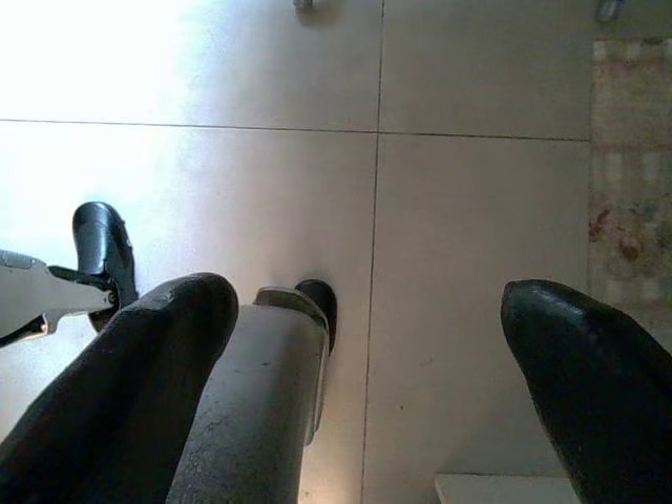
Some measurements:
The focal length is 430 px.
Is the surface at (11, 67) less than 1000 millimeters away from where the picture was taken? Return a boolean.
true

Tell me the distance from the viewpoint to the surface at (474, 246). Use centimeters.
The camera is 57.4 centimeters from the surface at (474, 246).

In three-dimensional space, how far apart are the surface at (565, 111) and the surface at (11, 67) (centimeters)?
Looks like 75.0 centimeters.

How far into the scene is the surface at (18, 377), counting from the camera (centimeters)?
Looks like 61.3 centimeters.

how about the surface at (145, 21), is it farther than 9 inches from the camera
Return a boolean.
true

